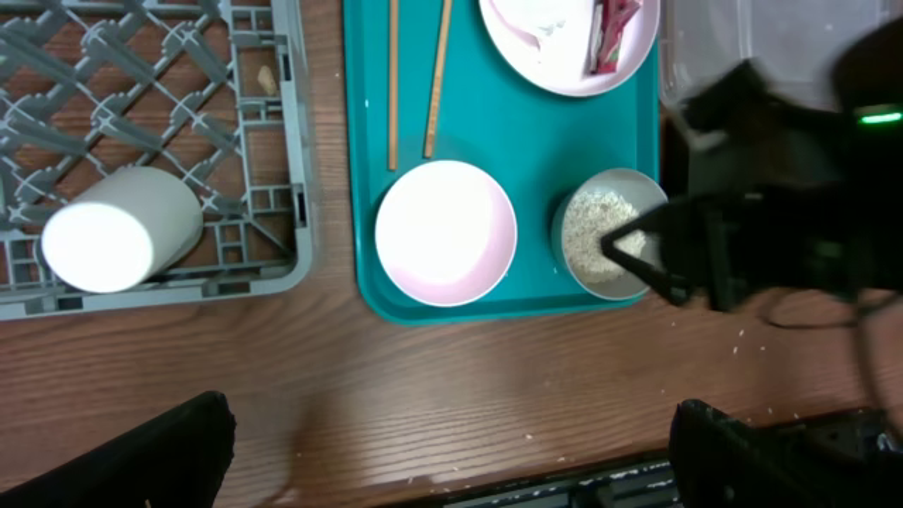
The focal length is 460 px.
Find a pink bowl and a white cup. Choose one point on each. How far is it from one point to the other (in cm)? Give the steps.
Pink bowl: pixel (446, 220), depth: about 40.6 cm
White cup: pixel (127, 227), depth: about 26.4 cm
Gap across the image: about 18.4 cm
Depth gap = 40.6 - 26.4 = 14.2 cm
Straight-line distance = sqrt(gap across the image^2 + depth gap^2) = sqrt(18.4^2 + 14.2^2) = 23.2 cm
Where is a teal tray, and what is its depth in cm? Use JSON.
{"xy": [543, 138], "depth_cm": 44.3}
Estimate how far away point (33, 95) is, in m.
0.336
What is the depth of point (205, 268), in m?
0.361
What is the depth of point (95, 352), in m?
0.363
